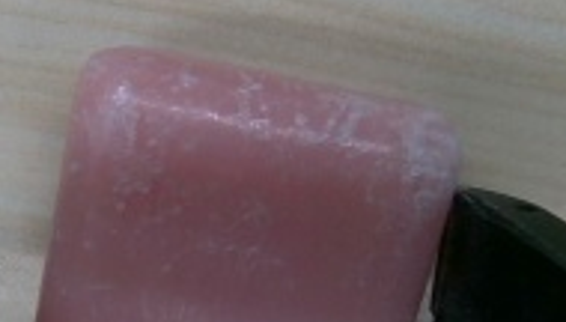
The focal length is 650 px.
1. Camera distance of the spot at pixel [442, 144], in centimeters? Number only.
8
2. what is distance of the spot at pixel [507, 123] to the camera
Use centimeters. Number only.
12
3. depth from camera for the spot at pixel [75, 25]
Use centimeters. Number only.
11
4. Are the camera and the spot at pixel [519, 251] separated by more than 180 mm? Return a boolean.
false
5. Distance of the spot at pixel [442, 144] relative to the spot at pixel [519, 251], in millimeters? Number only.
15
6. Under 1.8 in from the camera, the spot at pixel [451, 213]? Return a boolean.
false
